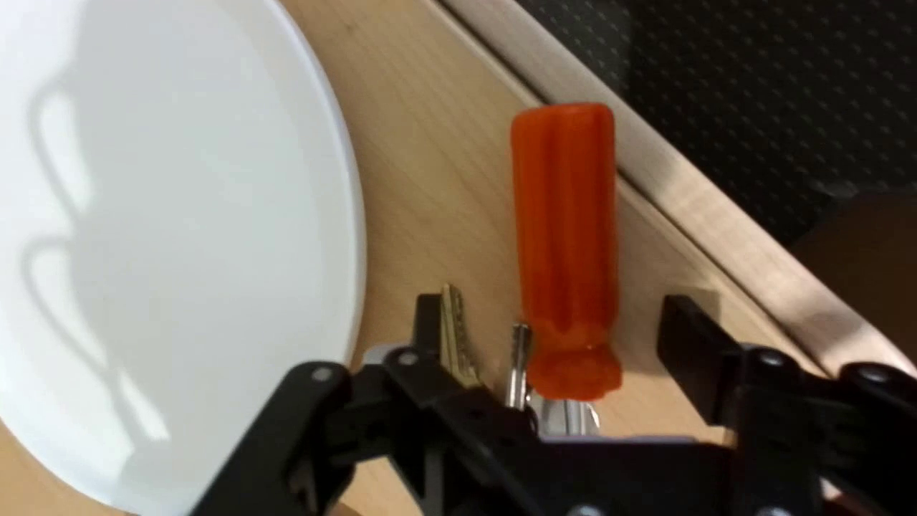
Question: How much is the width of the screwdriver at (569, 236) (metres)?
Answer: 0.030 m

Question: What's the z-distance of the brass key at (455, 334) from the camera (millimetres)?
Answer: 181 mm

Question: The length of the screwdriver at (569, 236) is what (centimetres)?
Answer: 8.9 cm

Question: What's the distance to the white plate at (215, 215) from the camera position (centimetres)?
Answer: 21.6 cm

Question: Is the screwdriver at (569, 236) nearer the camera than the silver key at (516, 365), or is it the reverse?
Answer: the screwdriver

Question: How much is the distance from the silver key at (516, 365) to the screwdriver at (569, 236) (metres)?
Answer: 0.051 m

